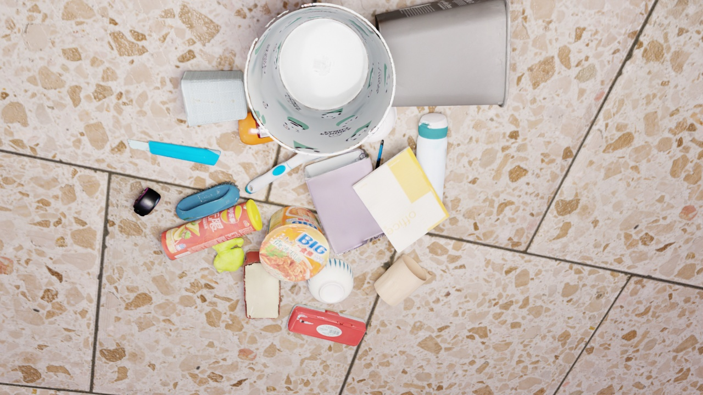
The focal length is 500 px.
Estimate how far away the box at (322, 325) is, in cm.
130.6
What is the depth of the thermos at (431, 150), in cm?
110.3
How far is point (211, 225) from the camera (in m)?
1.078
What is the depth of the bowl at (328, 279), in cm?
122.5
